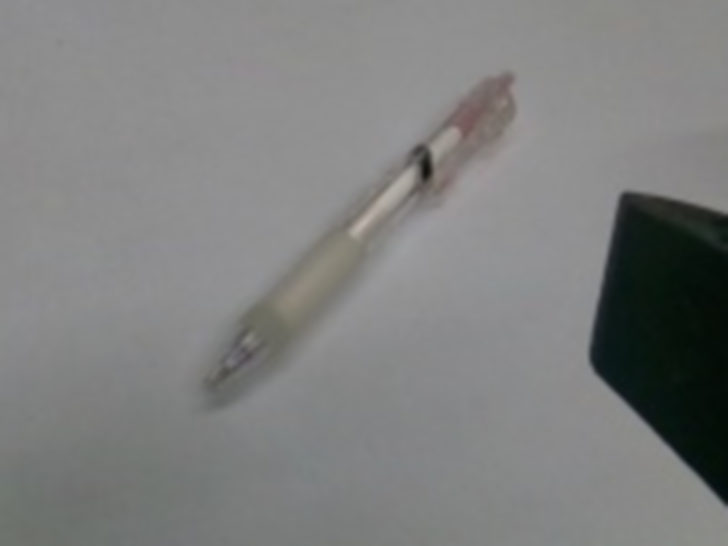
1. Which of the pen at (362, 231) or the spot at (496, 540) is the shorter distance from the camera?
spot at (496, 540)
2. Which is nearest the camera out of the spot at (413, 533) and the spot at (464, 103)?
spot at (413, 533)
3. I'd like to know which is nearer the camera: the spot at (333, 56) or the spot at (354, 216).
spot at (354, 216)
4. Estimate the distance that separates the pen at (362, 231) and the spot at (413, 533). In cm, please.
7.7
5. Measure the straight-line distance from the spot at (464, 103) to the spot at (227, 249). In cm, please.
9.6
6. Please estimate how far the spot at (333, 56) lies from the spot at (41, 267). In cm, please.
12.4
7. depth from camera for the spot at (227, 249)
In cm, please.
20.7
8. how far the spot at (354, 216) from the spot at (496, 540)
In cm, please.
8.6
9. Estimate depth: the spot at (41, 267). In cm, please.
18.9
